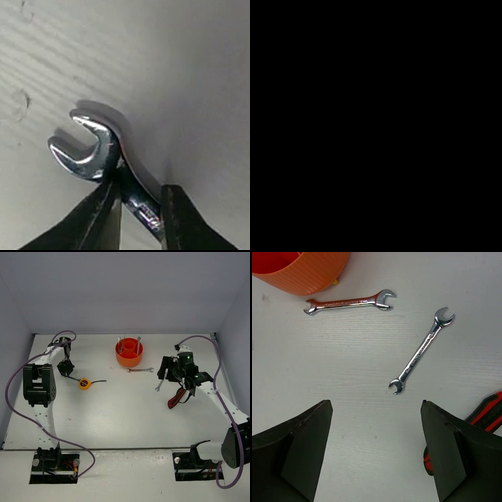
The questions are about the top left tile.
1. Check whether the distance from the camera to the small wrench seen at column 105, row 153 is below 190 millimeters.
yes
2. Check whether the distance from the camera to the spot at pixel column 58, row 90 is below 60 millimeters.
no
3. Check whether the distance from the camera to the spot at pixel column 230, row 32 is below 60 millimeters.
no
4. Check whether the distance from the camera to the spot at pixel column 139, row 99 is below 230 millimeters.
yes
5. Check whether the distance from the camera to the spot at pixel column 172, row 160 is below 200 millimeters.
yes
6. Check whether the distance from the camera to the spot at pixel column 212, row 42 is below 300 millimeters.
yes
